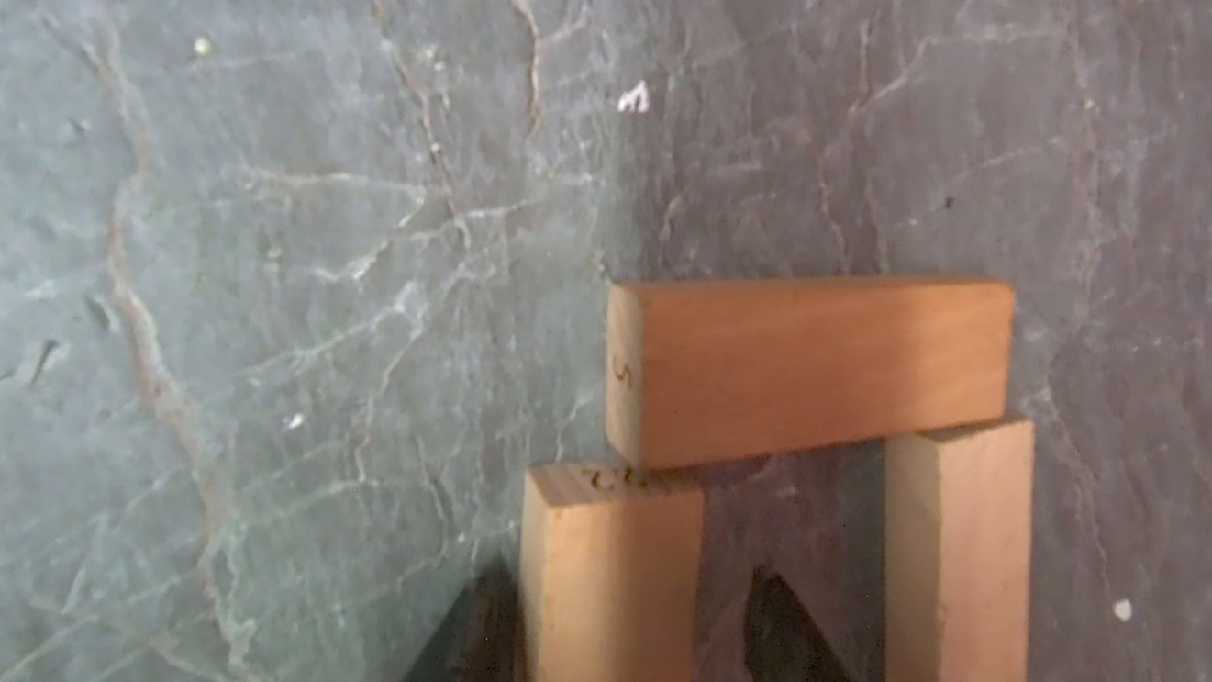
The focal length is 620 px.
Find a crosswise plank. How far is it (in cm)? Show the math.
Position in the image: (808, 362)
Opposite edges: (806, 278), (812, 447)
Span in the image = √((812 − 806)² + (447 − 278)²) = 169 px
Actual span ≈ 2.6 cm
Distance = focal length × actual span / span in the image = 620 × 2.6 / 169 = 9.5 cm
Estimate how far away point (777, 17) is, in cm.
11.0
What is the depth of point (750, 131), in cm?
11.0
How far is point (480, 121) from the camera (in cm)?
9.3
